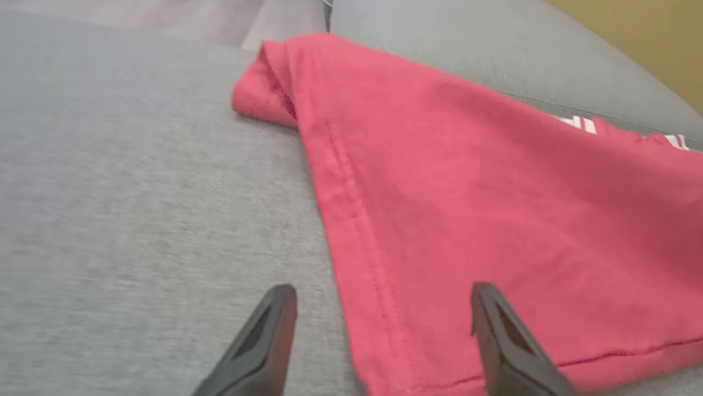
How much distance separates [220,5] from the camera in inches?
68.44

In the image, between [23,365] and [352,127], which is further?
[352,127]

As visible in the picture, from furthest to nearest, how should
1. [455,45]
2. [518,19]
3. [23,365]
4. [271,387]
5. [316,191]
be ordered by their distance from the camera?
[518,19] > [455,45] > [316,191] > [23,365] > [271,387]

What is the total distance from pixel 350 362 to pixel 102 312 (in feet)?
0.24

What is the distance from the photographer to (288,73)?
0.23 metres

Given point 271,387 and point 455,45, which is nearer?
point 271,387

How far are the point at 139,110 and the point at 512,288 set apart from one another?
0.19m

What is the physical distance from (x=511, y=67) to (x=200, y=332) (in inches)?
21.81

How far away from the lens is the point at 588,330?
0.14 metres

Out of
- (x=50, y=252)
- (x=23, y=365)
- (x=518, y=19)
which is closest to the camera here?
(x=23, y=365)

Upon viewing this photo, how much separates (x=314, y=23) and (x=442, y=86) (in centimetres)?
175.0

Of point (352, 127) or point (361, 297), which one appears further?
point (352, 127)

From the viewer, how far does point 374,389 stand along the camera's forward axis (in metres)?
0.11

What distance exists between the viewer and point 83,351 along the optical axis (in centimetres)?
11.8

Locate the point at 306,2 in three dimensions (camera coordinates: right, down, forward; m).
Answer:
(-0.192, -0.853, 2.089)

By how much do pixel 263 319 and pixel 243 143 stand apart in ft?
0.45

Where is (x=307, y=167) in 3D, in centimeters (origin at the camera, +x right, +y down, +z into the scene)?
(-2.0, -1.4, 20.9)

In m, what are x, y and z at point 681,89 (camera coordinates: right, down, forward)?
(0.606, -0.202, 0.795)

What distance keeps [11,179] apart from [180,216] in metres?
0.06

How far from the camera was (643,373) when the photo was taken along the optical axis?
137 millimetres

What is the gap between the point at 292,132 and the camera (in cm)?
23.4

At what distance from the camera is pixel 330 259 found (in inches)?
6.39

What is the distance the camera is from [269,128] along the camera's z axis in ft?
0.76
